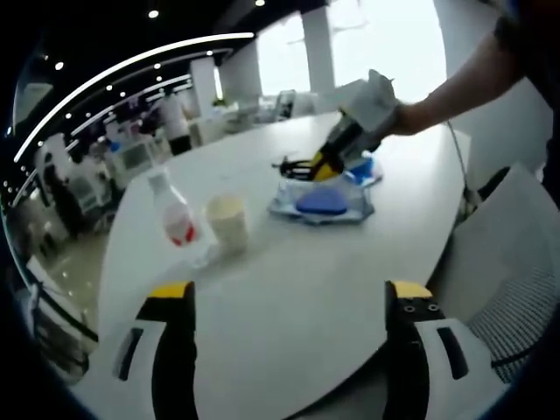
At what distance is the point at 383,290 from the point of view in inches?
8.61

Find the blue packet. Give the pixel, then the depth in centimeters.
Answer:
[325, 201], 38.8 centimeters

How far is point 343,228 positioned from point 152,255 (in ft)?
1.315

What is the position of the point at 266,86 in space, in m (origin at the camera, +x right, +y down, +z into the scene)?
(-0.493, -2.847, 3.720)

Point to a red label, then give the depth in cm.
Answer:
(182, 234), 23.9 cm

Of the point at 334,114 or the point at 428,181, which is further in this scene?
the point at 334,114

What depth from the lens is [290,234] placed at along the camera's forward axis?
339mm

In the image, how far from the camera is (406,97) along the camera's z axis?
1700 millimetres

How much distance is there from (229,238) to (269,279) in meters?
0.091

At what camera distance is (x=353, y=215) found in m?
0.352

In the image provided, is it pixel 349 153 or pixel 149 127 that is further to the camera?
pixel 149 127

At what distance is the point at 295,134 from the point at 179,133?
85.38 inches

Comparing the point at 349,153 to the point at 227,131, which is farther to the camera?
the point at 227,131

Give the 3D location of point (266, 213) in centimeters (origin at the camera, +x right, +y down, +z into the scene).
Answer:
(-4.4, 1.6, 39.5)

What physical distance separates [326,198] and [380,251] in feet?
0.548

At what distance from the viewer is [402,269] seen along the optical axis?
0.238 meters

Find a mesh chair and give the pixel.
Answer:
(516,262)

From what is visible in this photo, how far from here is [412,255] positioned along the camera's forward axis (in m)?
0.254

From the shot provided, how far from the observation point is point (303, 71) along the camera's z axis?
279.5 cm

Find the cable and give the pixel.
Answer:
(287, 169)

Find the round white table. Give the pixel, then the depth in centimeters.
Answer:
[306,281], 25.4 centimeters

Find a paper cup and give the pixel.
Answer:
(228, 220)

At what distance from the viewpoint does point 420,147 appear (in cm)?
65.8
